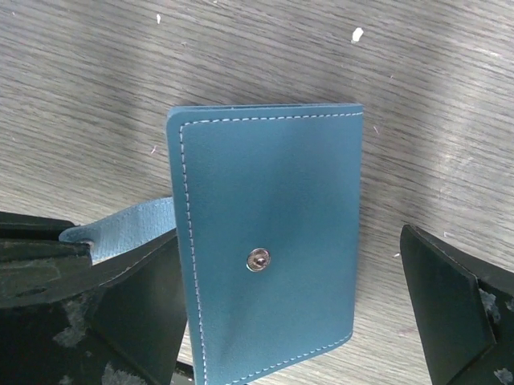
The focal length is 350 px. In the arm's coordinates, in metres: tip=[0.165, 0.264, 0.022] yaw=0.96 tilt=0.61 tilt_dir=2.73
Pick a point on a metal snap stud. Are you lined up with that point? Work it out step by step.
Metal snap stud: at (258, 257)
Where the gripper would land if lowered straight down: (299, 233)
Gap right in the image: about -0.010 m
Gap up in the image: about 0.002 m
Image right, in the arm's axes = (cos(yaw), sin(yaw)) = (cos(0.96), sin(0.96)) = (0.574, 0.819)
Image up, in the arm's axes = (-sin(yaw), cos(yaw)) = (-0.819, 0.574)
Move = gap right * image right + gap up * image up = -0.010 * (0.574, 0.819) + 0.002 * (-0.819, 0.574) = (-0.007, -0.007) m
Goal = tip + move = (0.165, 0.264) + (-0.007, -0.007) = (0.158, 0.257) m
Distance to move = sqrt((-0.007)^2 + (-0.007)^2) = 0.010 m
Lined up (within 0.02 m)? 0.010 < 0.02, so yes
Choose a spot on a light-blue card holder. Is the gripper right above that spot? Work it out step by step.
Light-blue card holder: at (260, 208)
Where the gripper would land if lowered straight down: (299, 233)
Gap right in the image: about -0.009 m
Gap up in the image: about 0.019 m
Image right, in the arm's axes = (cos(yaw), sin(yaw)) = (cos(0.96), sin(0.96)) = (0.574, 0.819)
Image up, in the arm's axes = (-sin(yaw), cos(yaw)) = (-0.819, 0.574)
Move = gap right * image right + gap up * image up = -0.009 * (0.574, 0.819) + 0.019 * (-0.819, 0.574) = (-0.021, 0.004) m
Goal = tip + move = (0.165, 0.264) + (-0.021, 0.004) = (0.144, 0.268) m
Distance to move = sqrt((-0.021)^2 + 0.004^2) = 0.021 m
Lined up (within 0.02 m)? 0.021 >= 0.02, so no
